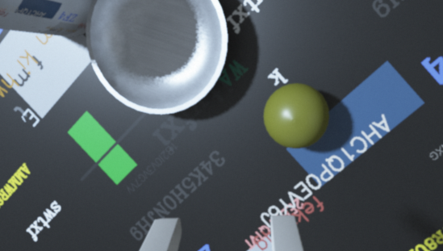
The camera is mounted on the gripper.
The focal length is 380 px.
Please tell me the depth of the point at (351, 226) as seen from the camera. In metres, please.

0.255 m

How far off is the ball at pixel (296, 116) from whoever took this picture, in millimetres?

214 mm

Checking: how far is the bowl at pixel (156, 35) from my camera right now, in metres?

0.267 m

